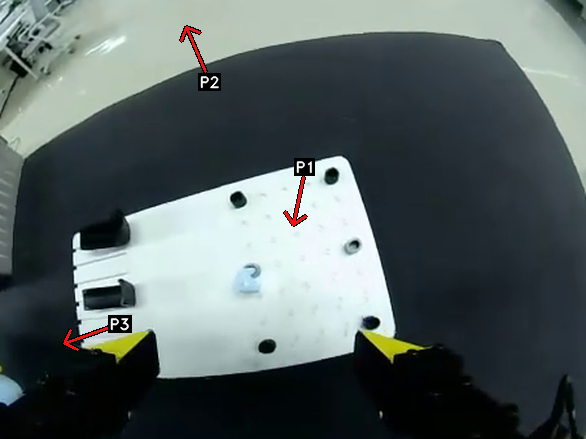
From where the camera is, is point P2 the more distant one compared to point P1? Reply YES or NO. YES
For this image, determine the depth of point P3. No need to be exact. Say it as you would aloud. Twenty centimetres
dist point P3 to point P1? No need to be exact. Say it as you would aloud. Twenty-eight centimetres
